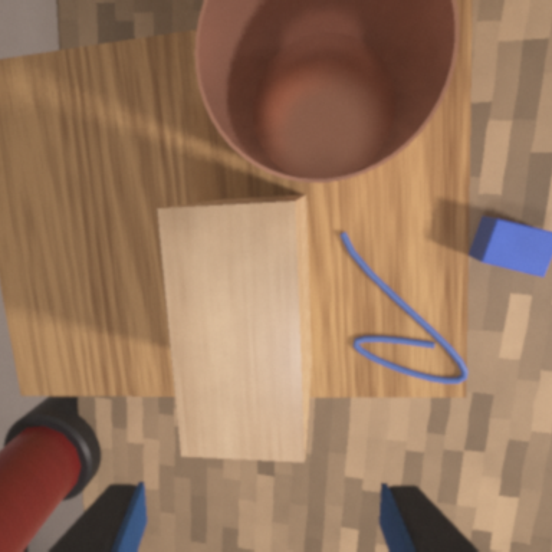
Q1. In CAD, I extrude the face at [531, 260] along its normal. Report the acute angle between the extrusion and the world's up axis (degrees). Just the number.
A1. 0

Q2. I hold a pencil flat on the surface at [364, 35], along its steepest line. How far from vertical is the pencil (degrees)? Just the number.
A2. 1

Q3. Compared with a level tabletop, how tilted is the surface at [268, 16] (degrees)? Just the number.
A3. 90

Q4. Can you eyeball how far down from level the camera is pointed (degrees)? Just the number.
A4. 77

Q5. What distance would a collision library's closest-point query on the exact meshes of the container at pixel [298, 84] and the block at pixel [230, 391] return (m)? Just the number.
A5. 0.009

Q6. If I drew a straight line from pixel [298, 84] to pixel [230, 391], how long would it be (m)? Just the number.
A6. 0.224

